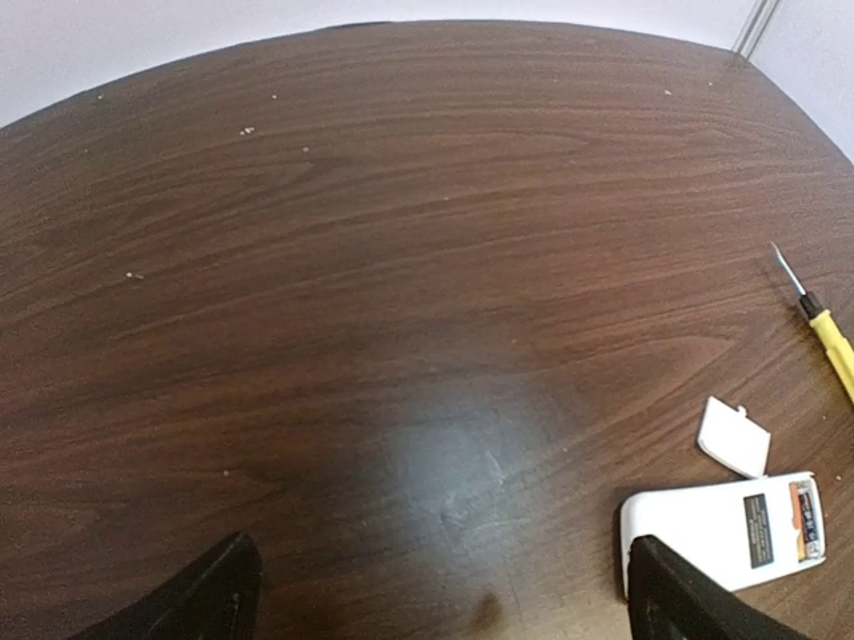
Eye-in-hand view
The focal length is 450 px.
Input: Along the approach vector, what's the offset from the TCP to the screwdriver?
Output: 6.4 inches
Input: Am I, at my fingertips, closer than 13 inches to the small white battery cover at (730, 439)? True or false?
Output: true
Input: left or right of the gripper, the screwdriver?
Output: right
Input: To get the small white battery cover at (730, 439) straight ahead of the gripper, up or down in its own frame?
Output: down
